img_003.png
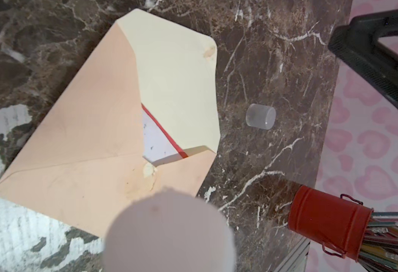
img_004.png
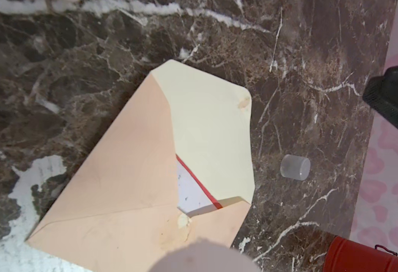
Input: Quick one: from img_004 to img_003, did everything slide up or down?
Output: Up.
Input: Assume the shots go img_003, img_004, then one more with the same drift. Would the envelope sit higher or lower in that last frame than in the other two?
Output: Lower.
